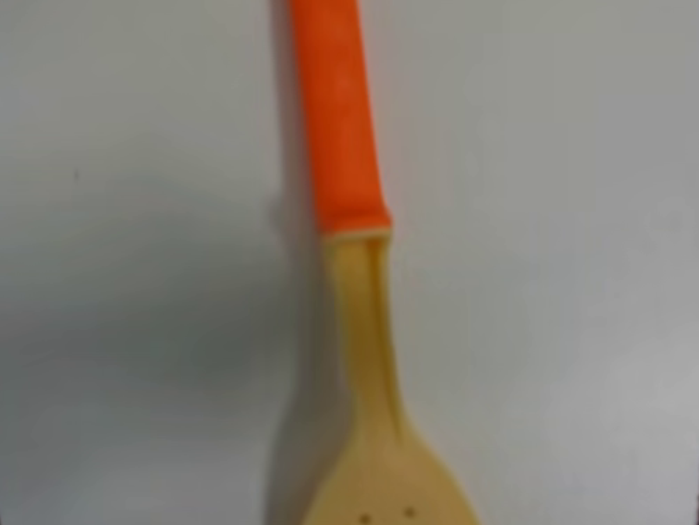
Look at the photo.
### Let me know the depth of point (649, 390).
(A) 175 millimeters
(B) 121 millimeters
A

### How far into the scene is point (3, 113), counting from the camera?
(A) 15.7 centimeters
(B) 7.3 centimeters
A

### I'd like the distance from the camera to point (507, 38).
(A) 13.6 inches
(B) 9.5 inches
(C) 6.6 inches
C

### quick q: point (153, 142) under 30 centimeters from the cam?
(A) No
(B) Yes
B

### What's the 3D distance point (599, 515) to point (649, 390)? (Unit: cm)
2.8 centimeters

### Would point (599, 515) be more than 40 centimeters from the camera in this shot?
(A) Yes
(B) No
B

